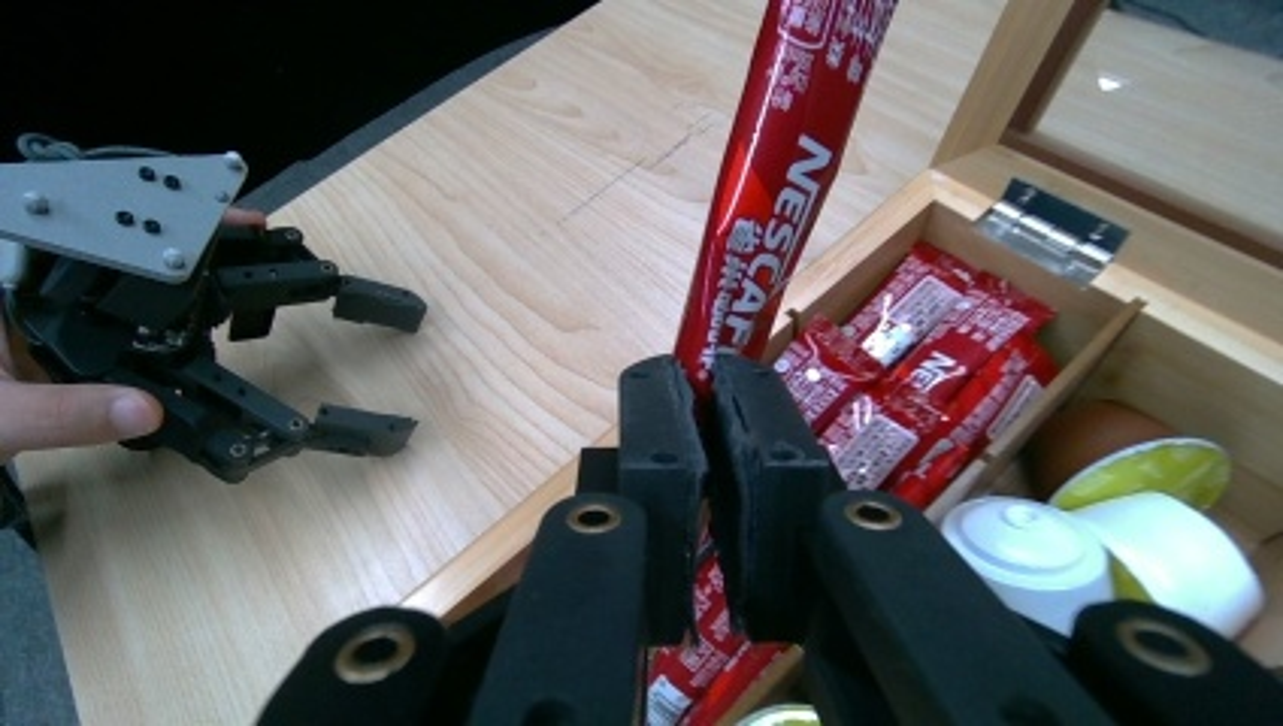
narrower than 1.6 inches, the lid hinge located at (1051, 228)? True or false?

true

